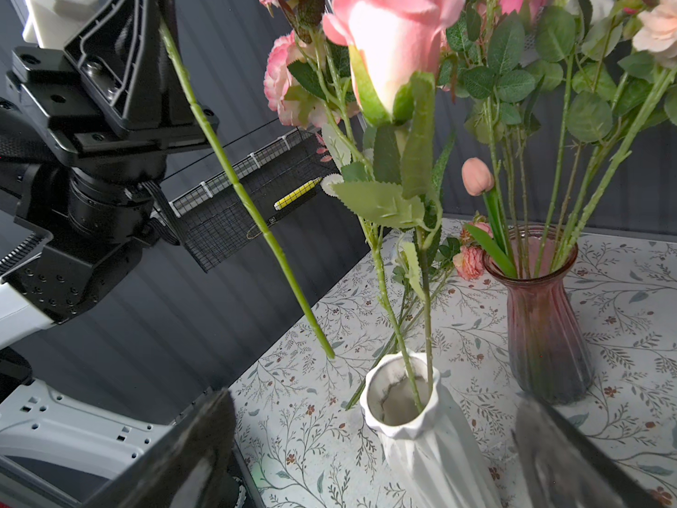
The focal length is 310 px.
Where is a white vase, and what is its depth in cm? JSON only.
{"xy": [435, 459], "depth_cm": 24.4}
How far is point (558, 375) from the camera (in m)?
0.39
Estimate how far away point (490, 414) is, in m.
0.44
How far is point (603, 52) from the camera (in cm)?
30.8
